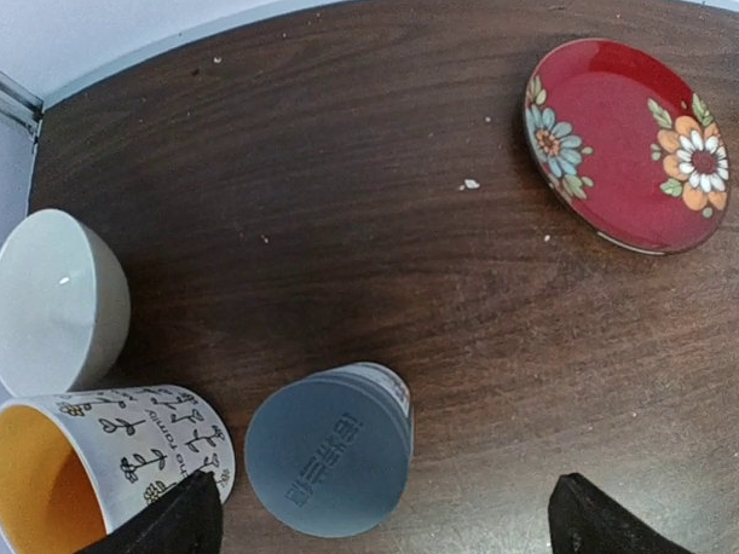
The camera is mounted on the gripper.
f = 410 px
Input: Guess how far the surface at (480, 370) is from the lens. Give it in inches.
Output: Approx. 8.5 in
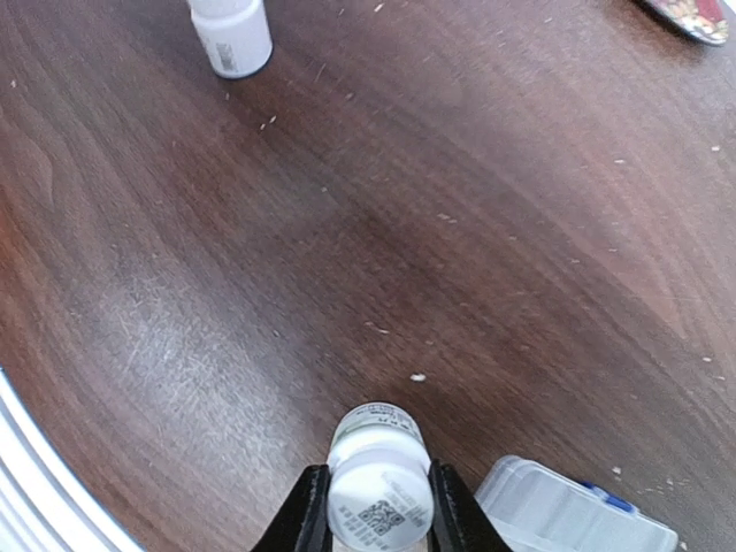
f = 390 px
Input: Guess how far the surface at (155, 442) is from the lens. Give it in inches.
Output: Approx. 5.6 in
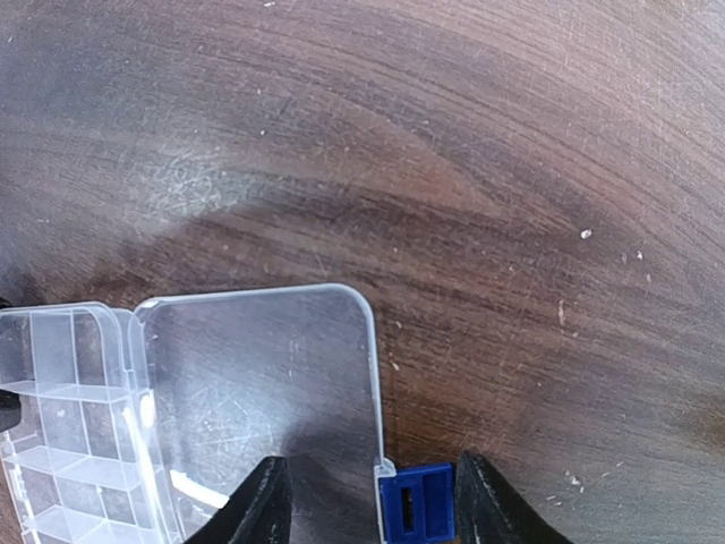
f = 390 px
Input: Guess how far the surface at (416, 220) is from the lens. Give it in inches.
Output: Approx. 4.0 in
